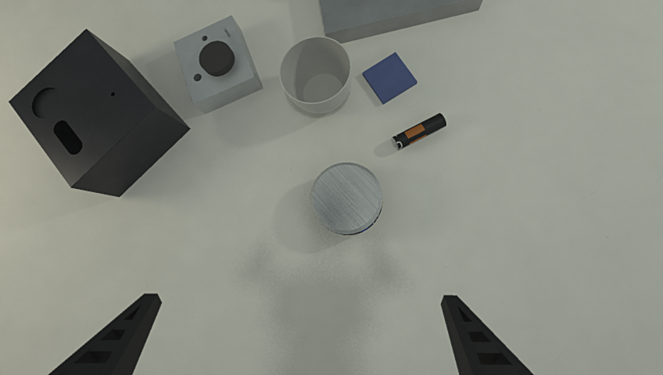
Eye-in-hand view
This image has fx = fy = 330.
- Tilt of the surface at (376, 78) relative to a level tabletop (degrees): 0
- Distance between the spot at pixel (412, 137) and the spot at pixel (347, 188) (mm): 103
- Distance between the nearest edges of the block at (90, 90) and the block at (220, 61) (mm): 29
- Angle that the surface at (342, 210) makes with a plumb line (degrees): 90
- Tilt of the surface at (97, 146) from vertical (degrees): 90
